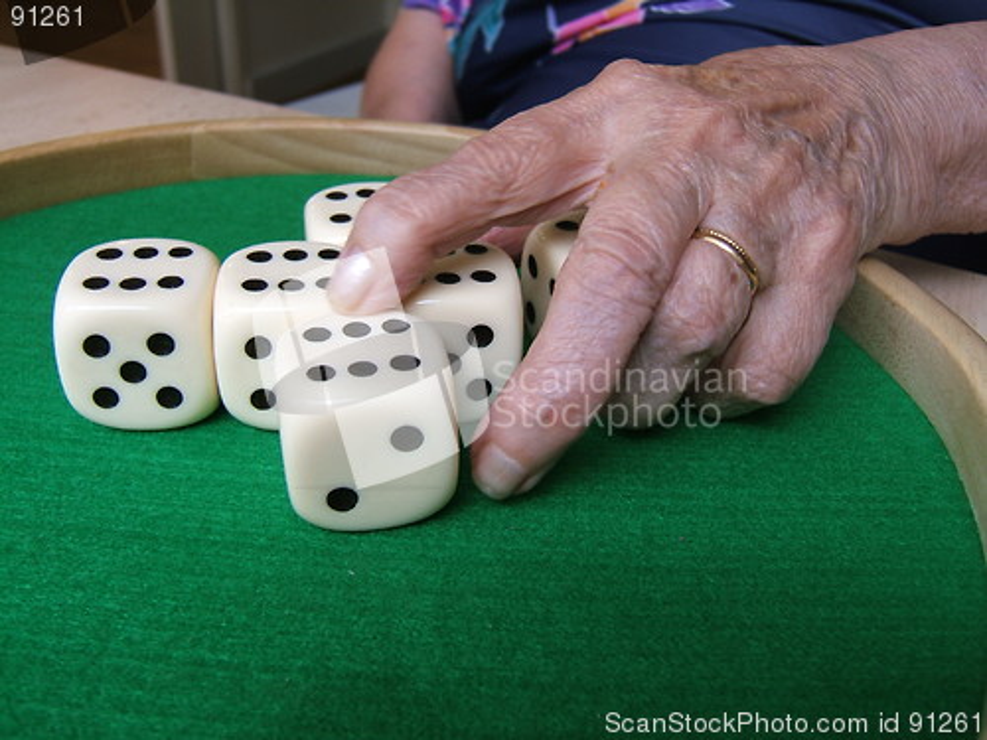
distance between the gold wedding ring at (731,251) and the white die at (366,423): 9.3 centimetres
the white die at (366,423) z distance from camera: 33.9 centimetres
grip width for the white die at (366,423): 3.6 centimetres
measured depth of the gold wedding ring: 36.9 centimetres
